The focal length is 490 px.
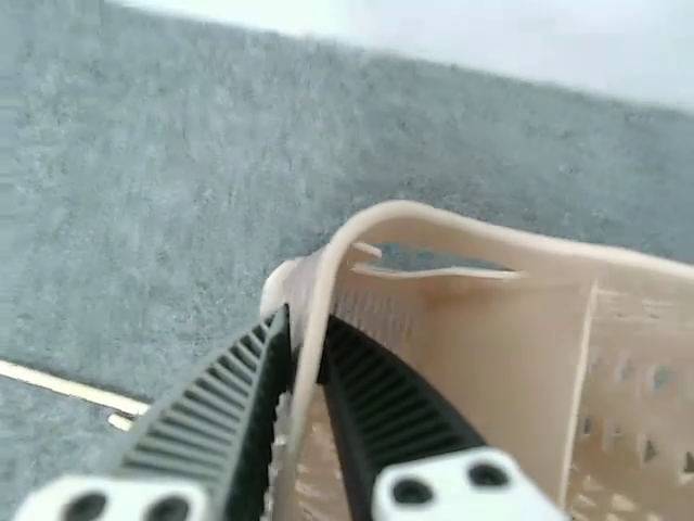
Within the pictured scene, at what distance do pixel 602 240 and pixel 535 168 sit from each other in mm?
61

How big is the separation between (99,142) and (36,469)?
164 mm

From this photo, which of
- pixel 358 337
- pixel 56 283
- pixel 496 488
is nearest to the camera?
pixel 496 488

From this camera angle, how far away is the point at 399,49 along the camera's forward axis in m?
0.30

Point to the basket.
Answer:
(487, 325)

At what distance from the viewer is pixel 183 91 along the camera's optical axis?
28.0 cm

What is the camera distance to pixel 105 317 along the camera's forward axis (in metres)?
0.25

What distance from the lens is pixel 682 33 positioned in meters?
0.29

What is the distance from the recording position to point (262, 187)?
0.915ft

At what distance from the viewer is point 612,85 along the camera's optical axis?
1.049 ft

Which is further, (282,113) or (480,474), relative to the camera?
(282,113)

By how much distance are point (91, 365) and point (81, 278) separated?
0.144 feet

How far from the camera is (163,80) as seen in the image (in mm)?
280

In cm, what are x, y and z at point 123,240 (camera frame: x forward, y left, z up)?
(25.9, 11.3, 0.8)

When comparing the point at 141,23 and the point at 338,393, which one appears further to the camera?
the point at 141,23

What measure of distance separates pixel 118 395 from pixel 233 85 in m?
0.18

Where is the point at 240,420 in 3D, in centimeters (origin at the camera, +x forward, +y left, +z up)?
(8.8, 1.7, -2.9)

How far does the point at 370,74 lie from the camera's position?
0.990ft
